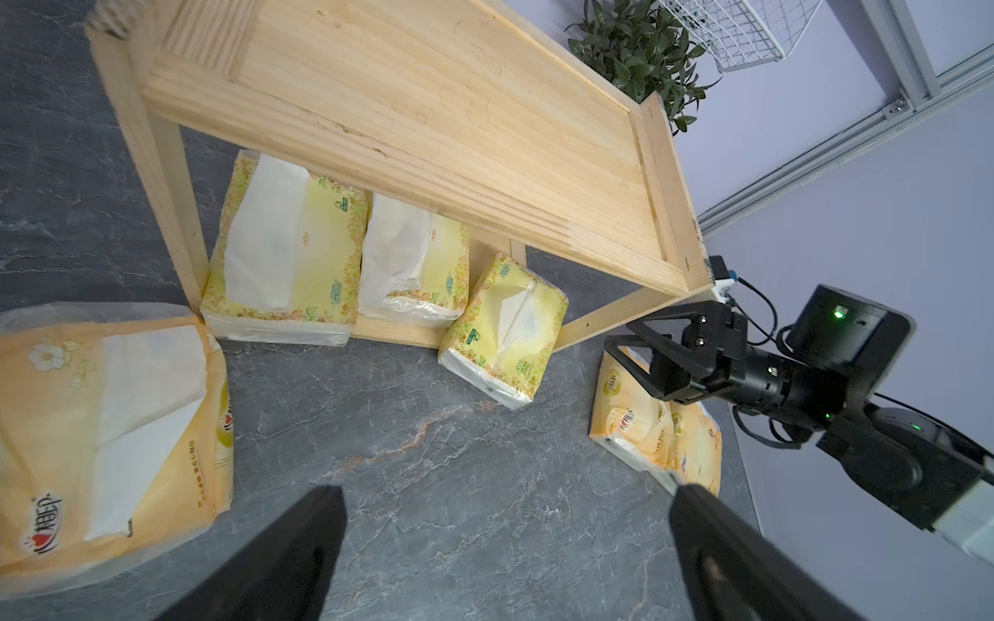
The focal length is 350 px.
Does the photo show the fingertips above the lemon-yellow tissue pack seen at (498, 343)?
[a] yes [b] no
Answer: [b] no
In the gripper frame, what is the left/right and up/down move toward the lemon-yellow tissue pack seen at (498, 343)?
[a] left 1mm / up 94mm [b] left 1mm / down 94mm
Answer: [b] left 1mm / down 94mm
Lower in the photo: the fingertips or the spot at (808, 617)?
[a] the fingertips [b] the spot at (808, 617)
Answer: [b] the spot at (808, 617)
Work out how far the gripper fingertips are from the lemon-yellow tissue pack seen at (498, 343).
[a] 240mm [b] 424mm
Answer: [a] 240mm
